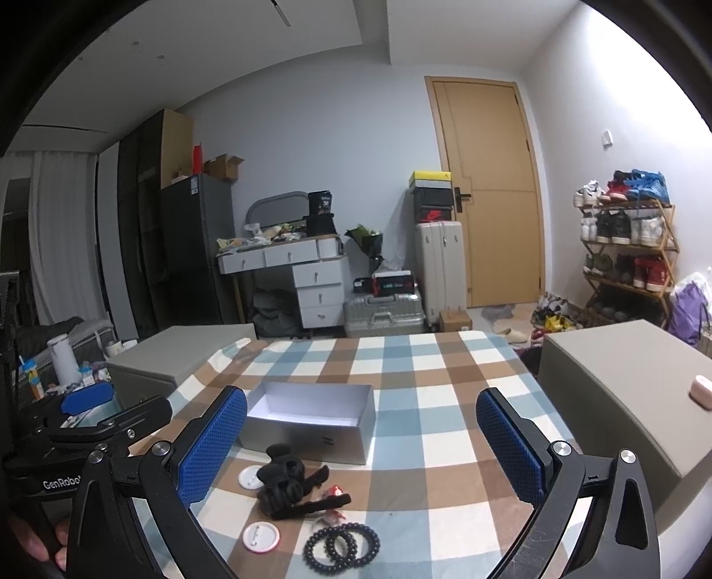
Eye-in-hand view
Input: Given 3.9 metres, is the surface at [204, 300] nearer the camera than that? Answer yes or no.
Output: yes
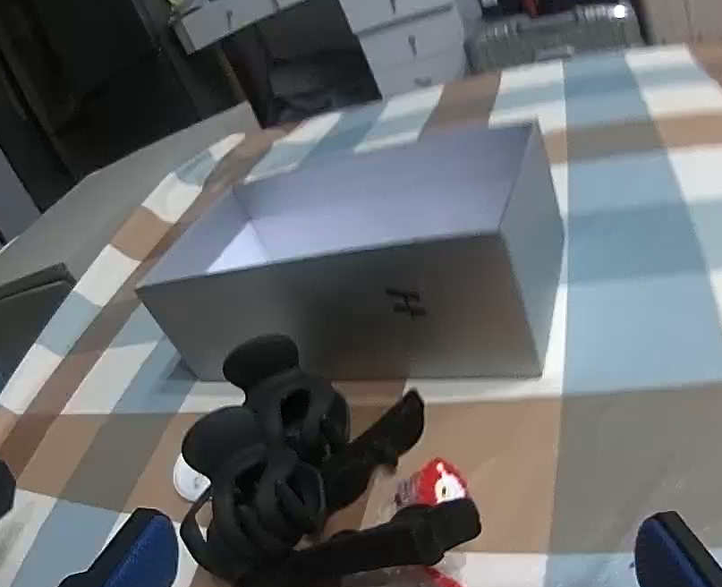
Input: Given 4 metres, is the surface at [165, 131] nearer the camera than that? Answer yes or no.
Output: yes
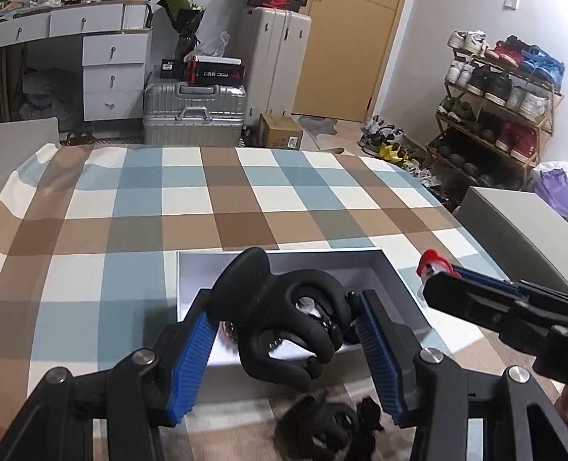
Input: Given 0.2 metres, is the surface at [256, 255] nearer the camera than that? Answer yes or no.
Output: yes
